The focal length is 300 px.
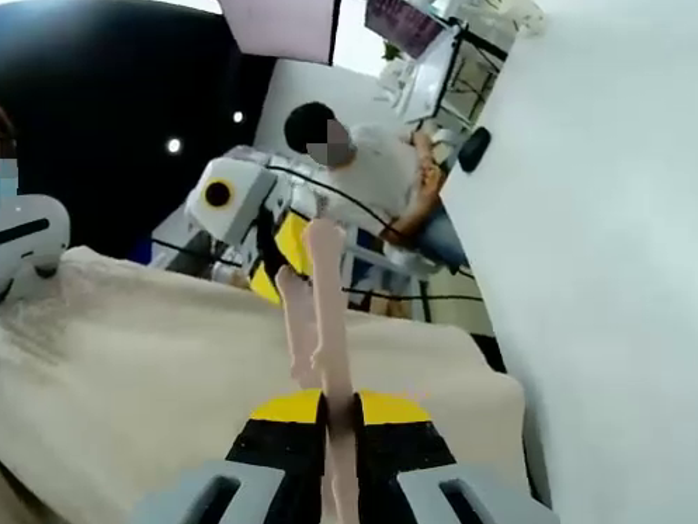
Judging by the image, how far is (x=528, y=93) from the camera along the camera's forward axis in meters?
0.381

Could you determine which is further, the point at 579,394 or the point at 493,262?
the point at 493,262

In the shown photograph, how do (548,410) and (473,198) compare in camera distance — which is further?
(473,198)

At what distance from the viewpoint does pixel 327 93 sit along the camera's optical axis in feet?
13.302

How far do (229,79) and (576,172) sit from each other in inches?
158.47

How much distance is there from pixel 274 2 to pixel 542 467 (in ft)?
3.440

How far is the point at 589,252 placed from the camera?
0.225 m

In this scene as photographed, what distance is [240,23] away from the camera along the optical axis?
2.218 ft

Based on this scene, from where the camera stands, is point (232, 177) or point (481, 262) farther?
point (481, 262)

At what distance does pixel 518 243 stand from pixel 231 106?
4147mm

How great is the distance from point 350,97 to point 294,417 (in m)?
4.725

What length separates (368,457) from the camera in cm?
6.6

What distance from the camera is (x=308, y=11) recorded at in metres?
0.606

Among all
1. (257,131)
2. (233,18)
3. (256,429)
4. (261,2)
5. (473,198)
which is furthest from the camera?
(257,131)

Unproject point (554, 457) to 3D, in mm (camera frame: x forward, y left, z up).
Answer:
(175, -184, -176)

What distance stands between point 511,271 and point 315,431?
353 millimetres

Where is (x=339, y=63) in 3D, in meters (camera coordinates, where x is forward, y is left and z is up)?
(3.751, 0.128, 2.960)

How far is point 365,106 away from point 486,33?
2.621 metres

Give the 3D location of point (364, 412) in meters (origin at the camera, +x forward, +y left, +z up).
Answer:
(0.093, -0.006, -0.052)

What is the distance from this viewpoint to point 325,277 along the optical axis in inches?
4.56

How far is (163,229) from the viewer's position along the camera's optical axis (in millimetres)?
2857

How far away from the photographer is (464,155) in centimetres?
54.1

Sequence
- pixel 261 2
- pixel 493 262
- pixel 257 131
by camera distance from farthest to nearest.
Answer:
pixel 257 131 → pixel 261 2 → pixel 493 262
